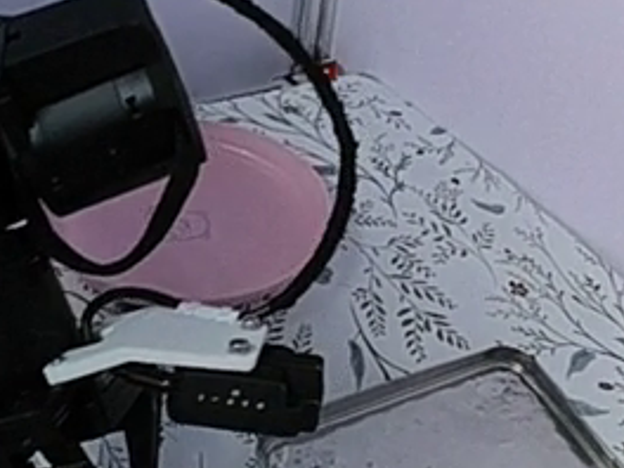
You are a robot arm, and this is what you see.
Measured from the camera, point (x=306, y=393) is 26.9 centimetres away.
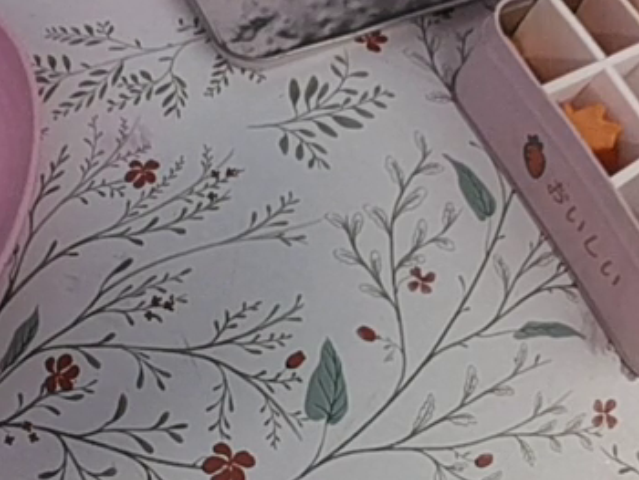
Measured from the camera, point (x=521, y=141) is 25.3 centimetres away.
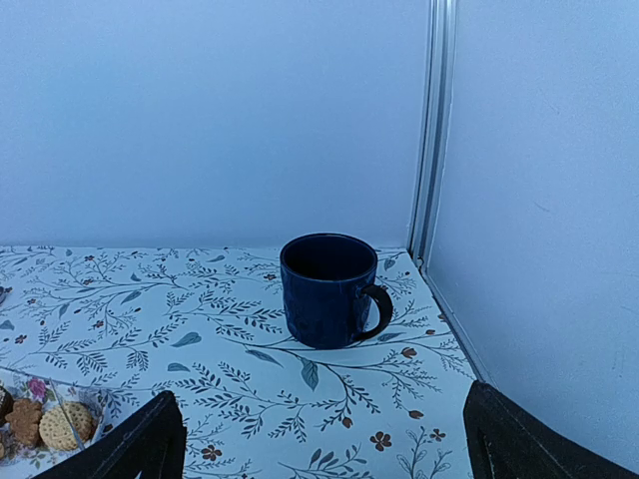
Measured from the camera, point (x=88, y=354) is 27.6 centimetres away.
